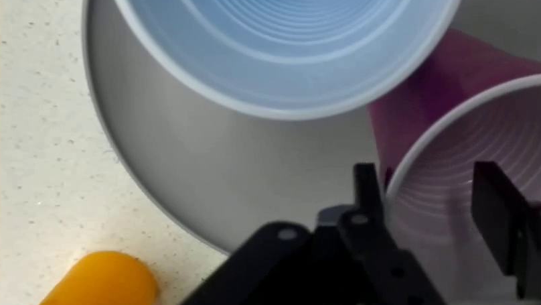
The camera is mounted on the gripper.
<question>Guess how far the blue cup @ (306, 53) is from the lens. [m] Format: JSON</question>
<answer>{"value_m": 0.163}</answer>
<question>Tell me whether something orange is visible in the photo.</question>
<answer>Yes, there is something orange near the bottom left.</answer>
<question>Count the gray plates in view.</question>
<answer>There is one gray plate.</answer>
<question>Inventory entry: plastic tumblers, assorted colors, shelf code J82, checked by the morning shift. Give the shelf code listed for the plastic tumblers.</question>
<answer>The shelf code is J82.</answer>
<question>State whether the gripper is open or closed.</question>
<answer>It is open.</answer>
